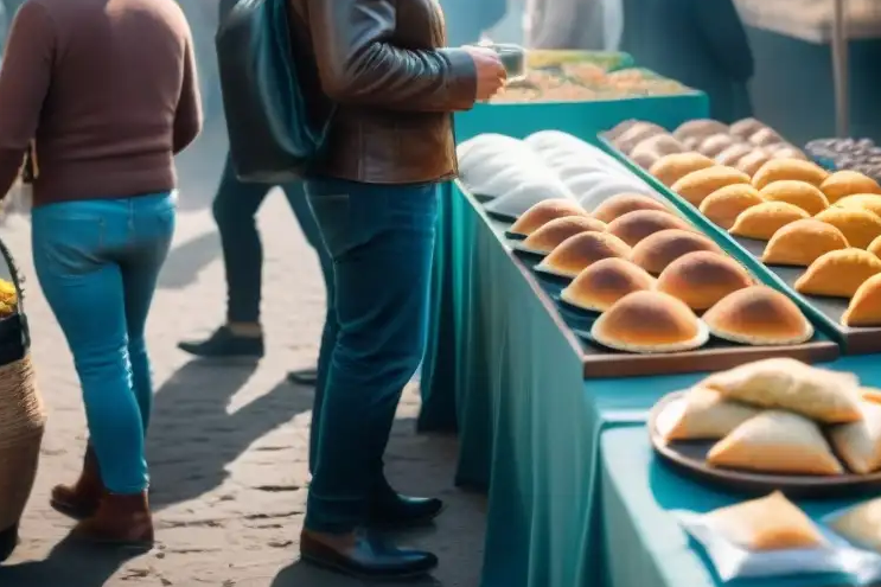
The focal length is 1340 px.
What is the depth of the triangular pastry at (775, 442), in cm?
214.8
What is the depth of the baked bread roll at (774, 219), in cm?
355.5
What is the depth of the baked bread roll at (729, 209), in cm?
377.0
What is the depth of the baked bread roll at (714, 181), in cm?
402.0
